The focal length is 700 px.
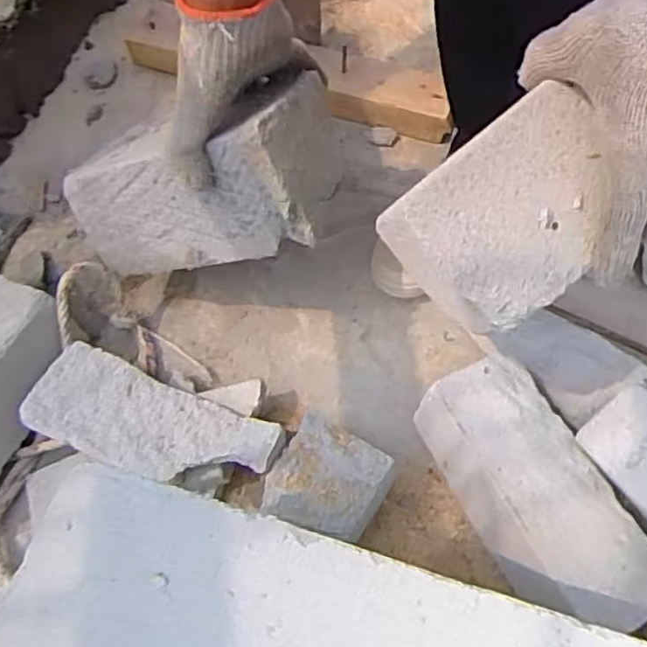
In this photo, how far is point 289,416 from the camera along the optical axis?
605mm

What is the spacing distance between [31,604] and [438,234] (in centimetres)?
27.7

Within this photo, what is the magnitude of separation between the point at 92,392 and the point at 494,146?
0.364 meters

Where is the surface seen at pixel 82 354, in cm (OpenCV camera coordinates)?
(-19.9, 2.5, 57.8)

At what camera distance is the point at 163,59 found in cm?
78.7

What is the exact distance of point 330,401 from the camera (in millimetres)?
609

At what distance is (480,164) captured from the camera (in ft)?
1.261

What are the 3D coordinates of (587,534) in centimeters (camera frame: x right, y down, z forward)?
(17.3, 13.8, 46.4)

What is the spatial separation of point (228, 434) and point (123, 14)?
60.4 cm

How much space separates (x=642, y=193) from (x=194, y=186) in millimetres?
297

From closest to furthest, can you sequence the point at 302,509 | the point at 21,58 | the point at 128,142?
the point at 302,509 < the point at 128,142 < the point at 21,58

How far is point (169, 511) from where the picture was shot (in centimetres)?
35.3

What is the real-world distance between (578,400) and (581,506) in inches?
3.78

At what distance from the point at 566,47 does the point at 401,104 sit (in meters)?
0.359

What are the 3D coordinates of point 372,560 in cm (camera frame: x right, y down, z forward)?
(2.3, 11.0, 33.0)

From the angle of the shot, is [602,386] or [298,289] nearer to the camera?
[602,386]

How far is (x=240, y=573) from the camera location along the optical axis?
0.333 metres

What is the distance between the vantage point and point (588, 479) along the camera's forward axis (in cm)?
48.6

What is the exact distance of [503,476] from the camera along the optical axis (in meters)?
0.485

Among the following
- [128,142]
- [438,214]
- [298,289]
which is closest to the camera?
[438,214]

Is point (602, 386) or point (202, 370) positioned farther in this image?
point (202, 370)

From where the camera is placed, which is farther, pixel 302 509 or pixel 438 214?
pixel 302 509

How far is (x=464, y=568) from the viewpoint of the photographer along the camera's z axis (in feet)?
1.747
